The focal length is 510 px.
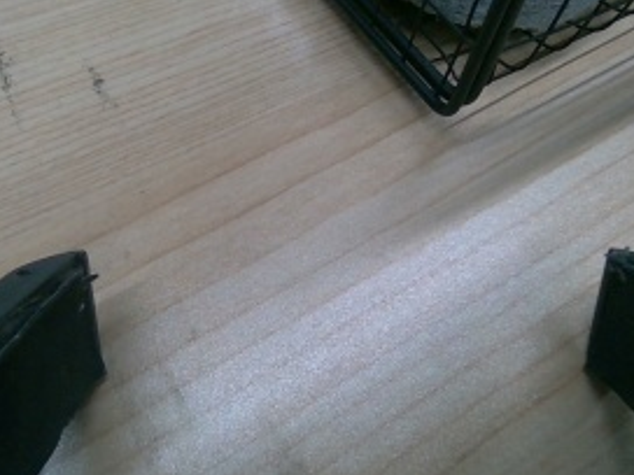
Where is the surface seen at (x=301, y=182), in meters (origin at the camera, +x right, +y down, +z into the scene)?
(-0.004, -0.013, 0.118)

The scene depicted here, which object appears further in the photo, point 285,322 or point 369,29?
point 369,29

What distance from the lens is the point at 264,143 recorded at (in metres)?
0.123

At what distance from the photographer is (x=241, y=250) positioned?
0.110 meters

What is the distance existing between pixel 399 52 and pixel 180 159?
6.0 centimetres

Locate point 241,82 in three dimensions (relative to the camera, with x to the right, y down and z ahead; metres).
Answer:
(-0.020, -0.040, 0.131)

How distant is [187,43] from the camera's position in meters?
0.137

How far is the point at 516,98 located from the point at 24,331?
0.122m

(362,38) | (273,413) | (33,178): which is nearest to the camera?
(273,413)

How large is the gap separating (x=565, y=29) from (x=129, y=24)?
119mm

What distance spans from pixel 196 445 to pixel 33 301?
4.2cm

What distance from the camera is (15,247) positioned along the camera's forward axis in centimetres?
10.8

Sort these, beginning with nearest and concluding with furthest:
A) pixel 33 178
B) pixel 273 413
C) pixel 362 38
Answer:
pixel 273 413
pixel 33 178
pixel 362 38

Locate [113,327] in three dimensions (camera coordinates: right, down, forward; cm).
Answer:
(-4.2, 1.8, 10.1)

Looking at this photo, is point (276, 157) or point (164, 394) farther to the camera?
point (276, 157)

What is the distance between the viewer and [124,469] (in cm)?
8.9

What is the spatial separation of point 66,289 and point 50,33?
0.098m

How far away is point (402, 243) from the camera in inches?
4.41

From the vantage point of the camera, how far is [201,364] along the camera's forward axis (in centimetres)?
9.8

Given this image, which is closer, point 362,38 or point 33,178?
point 33,178

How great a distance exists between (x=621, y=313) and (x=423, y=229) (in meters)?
0.042

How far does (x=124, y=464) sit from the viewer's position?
9.0 centimetres

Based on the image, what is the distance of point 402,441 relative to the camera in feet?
0.308
